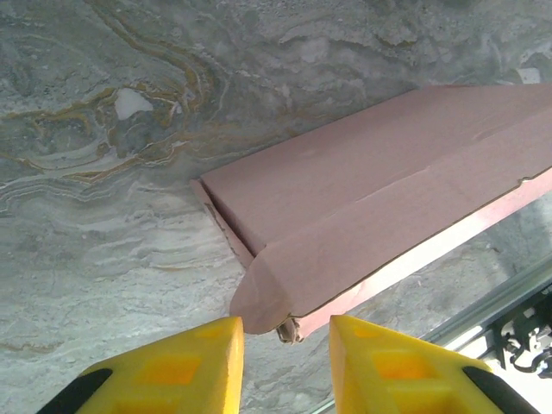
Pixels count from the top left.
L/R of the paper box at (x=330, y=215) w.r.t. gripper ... right
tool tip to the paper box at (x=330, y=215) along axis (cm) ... 5.4
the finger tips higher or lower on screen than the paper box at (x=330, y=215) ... lower
